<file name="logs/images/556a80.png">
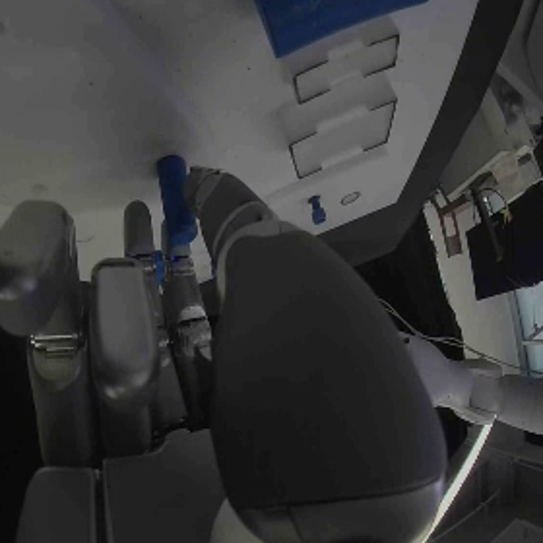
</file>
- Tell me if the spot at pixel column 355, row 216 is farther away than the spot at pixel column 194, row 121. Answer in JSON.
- {"value": true}
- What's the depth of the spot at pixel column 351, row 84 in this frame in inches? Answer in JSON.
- {"value_in": 4.7}
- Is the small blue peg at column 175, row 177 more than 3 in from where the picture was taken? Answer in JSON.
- {"value": true}
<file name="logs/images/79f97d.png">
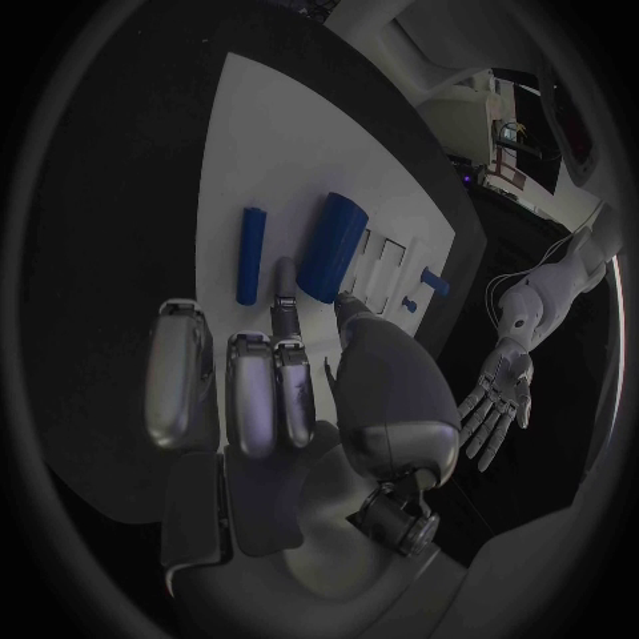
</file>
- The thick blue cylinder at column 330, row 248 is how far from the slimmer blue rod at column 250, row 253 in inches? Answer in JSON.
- {"value_in": 2.0}
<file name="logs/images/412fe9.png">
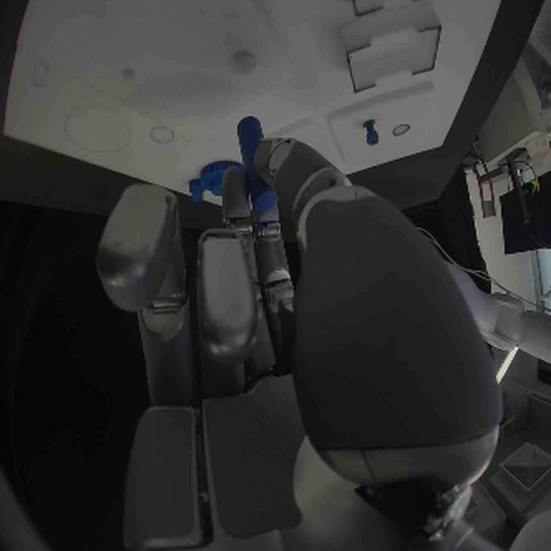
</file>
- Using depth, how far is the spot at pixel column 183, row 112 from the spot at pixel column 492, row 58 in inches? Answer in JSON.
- {"value_in": 11.0}
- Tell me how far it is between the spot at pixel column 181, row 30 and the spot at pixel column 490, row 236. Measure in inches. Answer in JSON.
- {"value_in": 128.8}
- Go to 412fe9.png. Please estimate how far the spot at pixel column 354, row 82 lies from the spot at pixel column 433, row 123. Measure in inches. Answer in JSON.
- {"value_in": 6.3}
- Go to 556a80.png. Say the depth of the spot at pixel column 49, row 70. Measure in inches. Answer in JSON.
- {"value_in": 2.4}
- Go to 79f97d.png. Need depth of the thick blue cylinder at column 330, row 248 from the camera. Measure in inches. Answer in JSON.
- {"value_in": 4.4}
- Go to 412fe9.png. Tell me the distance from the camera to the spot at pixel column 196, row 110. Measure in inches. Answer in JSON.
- {"value_in": 5.9}
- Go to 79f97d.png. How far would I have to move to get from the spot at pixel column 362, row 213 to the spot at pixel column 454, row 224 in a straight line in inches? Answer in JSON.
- {"value_in": 11.0}
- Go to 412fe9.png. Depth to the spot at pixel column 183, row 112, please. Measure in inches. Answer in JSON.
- {"value_in": 5.8}
